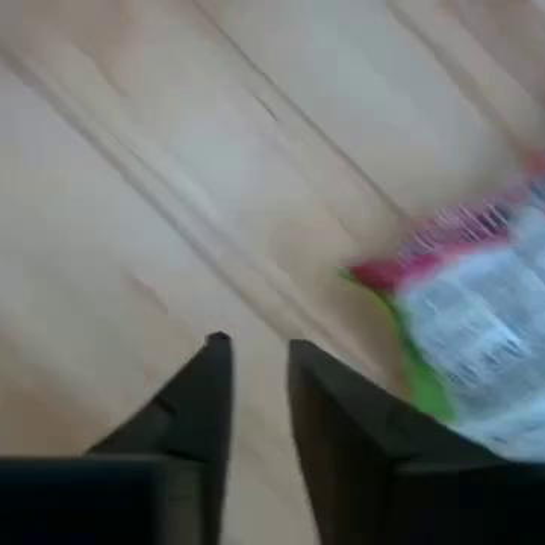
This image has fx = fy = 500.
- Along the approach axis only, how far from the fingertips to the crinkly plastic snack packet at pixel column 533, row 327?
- 6.7cm.
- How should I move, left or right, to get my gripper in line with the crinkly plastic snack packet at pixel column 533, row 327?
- Right.
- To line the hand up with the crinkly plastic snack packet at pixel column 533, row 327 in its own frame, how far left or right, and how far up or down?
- Right: 10.6cm and down: 2.6cm.
